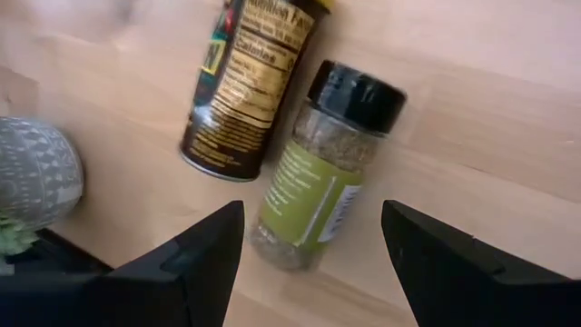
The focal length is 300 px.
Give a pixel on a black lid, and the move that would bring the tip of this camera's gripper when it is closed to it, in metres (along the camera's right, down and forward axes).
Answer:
(357, 97), offset (0.019, -0.048, 0.019)

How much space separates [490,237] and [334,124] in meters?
0.109

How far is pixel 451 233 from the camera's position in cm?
7.6

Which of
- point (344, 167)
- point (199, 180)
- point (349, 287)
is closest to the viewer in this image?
point (344, 167)

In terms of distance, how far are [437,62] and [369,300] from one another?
0.147 metres

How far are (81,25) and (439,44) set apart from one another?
0.257m

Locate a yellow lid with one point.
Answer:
(327, 4)

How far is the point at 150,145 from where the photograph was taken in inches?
8.86

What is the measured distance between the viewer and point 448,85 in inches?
5.96

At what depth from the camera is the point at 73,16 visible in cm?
22.9

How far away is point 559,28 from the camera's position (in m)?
0.133

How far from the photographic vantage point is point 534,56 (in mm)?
137

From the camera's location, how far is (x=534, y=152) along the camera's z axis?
14.5cm

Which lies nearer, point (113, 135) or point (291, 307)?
point (291, 307)

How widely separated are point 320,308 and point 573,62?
0.637 ft

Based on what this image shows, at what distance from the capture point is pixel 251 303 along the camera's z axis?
22.1cm

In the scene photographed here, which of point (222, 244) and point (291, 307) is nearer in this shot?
point (222, 244)

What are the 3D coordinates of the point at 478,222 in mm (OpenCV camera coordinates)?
(103, 32, 159)

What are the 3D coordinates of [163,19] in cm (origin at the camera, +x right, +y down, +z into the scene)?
(-8.6, -10.0, 20.1)
